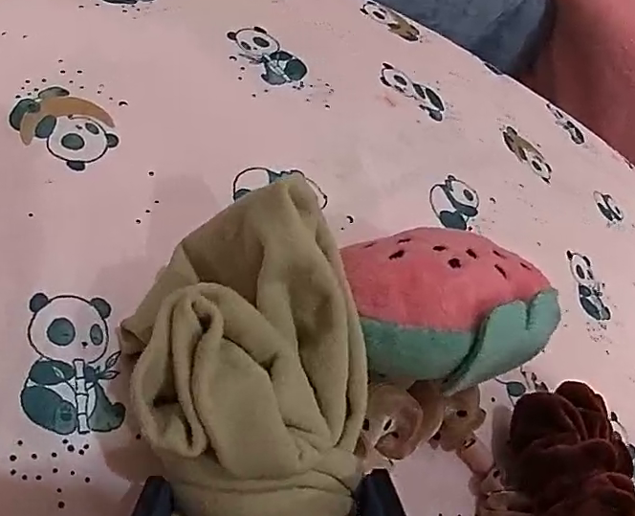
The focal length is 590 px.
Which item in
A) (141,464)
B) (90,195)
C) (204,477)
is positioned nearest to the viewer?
(204,477)

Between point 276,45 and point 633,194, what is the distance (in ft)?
0.893

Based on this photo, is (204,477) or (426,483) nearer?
(204,477)

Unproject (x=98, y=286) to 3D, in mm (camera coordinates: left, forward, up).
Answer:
(56, 143, -6)

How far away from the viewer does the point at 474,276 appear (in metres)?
0.137

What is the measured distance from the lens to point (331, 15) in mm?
275

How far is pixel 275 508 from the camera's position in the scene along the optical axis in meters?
0.100

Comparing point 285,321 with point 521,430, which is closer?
point 285,321

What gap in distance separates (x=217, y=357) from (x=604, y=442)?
0.115 m

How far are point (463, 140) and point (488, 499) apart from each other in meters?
0.164

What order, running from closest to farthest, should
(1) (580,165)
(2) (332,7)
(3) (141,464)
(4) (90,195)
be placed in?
(3) (141,464), (4) (90,195), (2) (332,7), (1) (580,165)

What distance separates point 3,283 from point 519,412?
0.152m

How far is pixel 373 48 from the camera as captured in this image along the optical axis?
274 mm

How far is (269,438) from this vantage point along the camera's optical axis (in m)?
0.100

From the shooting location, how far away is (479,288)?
135 millimetres

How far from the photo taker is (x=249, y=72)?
0.218 meters

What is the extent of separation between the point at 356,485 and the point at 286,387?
0.025m

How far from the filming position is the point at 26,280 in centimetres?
13.4

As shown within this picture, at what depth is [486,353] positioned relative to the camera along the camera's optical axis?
5.28 inches

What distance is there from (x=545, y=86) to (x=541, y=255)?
0.476 metres

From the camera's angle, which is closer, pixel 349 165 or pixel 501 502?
pixel 501 502

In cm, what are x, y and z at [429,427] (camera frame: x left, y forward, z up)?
(-3.1, 15.3, -4.5)

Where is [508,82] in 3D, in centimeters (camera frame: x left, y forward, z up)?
(-12.0, 34.7, 11.2)
